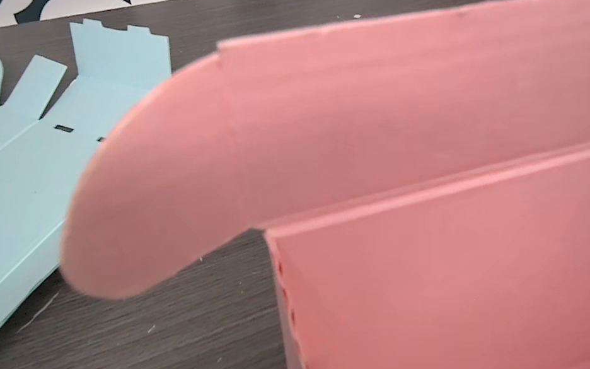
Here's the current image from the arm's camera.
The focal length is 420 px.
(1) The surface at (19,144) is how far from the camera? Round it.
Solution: Approximately 30 centimeters
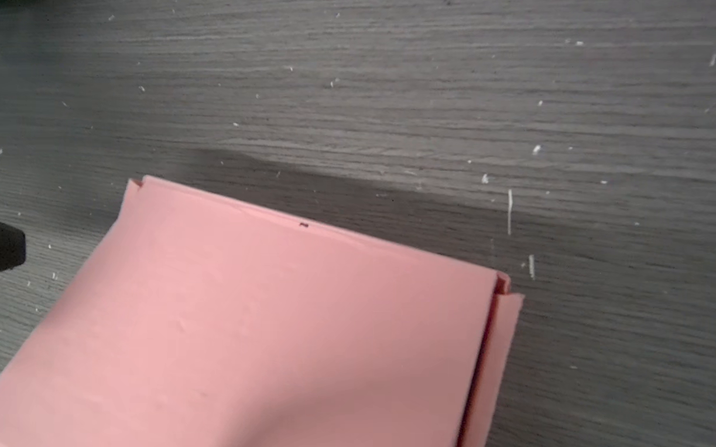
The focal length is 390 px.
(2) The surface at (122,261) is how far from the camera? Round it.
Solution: Approximately 14 centimeters
